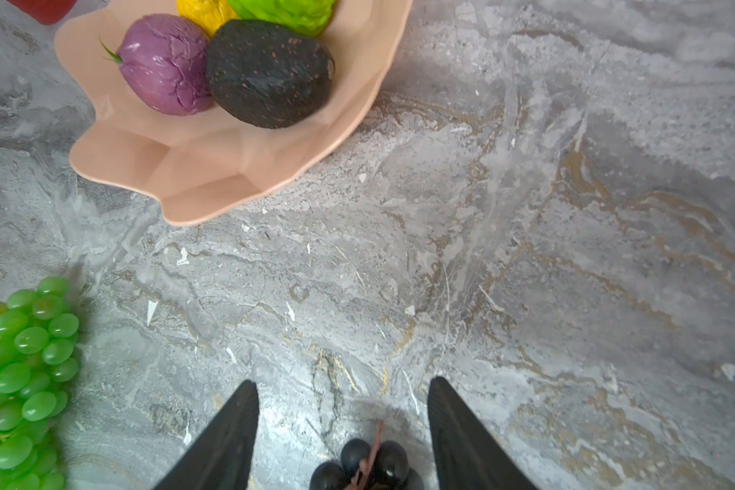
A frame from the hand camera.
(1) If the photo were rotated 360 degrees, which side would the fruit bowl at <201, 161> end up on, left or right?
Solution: Left.
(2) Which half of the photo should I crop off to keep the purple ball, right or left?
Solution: Right.
